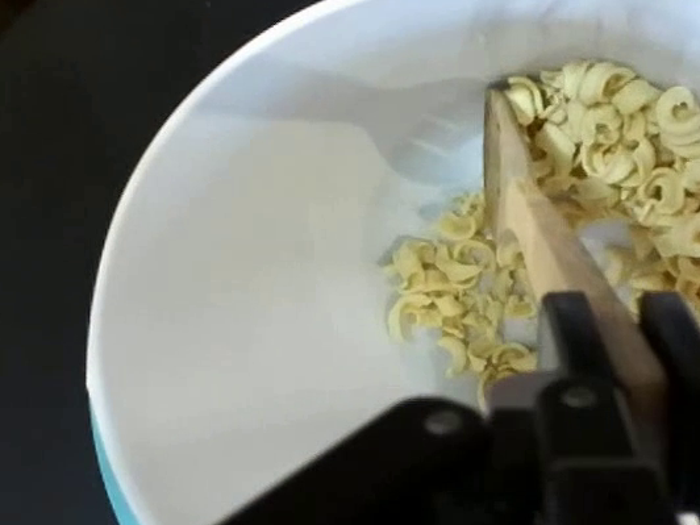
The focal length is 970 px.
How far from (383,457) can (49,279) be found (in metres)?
0.476

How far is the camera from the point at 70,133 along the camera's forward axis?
51.4 centimetres

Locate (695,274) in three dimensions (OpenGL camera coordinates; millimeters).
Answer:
(122, -4, -331)

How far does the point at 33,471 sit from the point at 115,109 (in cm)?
25.3

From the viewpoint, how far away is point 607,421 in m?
0.119

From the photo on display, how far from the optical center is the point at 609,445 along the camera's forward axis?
11.4 centimetres

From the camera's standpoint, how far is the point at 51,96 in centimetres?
51.0

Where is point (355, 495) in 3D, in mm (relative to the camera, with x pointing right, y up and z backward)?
(1, -26, -106)

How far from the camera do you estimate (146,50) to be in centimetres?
47.7

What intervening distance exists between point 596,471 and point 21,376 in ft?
1.776

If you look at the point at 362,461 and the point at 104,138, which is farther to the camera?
the point at 104,138

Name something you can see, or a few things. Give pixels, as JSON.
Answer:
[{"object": "white bowl", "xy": [233, 245]}, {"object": "wooden utensil", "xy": [551, 237]}]

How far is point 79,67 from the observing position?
0.496 meters

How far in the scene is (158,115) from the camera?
0.490 meters

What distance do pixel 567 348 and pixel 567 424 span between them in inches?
1.11

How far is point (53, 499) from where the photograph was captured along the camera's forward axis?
624 mm
